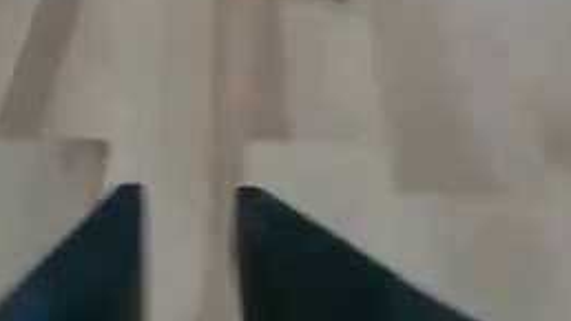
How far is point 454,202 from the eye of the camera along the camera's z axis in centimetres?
22.2

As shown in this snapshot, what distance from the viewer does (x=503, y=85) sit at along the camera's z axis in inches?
10.00

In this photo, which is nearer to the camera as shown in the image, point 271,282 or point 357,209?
point 271,282

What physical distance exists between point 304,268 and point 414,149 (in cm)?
16.0

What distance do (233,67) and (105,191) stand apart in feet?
0.226

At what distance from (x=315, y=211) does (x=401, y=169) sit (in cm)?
3.1

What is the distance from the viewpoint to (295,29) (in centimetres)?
27.1

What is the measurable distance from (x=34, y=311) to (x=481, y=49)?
0.225 meters

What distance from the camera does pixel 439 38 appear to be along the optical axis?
0.882 feet

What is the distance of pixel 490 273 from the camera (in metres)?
0.207

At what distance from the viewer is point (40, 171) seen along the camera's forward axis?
224mm

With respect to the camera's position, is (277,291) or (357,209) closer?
(277,291)

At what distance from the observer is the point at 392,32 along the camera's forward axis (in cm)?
27.1

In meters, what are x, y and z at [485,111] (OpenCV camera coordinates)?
(0.061, -0.016, 0.245)

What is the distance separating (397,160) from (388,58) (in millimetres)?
47

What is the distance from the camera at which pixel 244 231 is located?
97 millimetres

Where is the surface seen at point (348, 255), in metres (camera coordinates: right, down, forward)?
(0.006, 0.010, 0.085)

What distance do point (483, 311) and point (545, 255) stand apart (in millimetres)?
26

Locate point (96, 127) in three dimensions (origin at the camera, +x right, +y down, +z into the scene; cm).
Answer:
(-6.4, -1.1, 23.7)

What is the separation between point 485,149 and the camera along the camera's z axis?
0.235 meters
